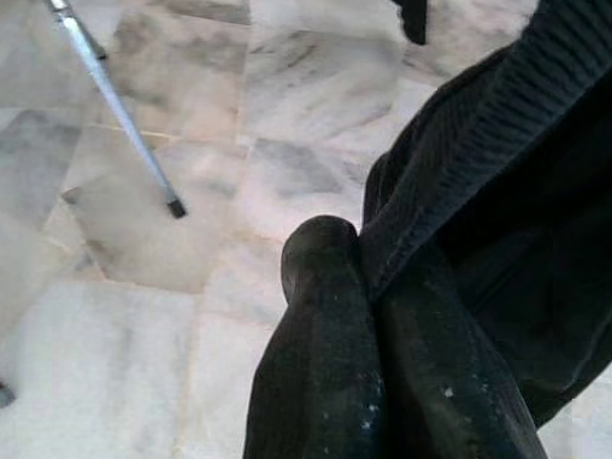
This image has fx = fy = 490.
range offset the surface at <152, 369> behind the surface at <524, 47>: 0.70 m
the surface at <159, 424> camera depth: 0.74 m
estimated depth of the surface at <125, 122>: 0.80 m
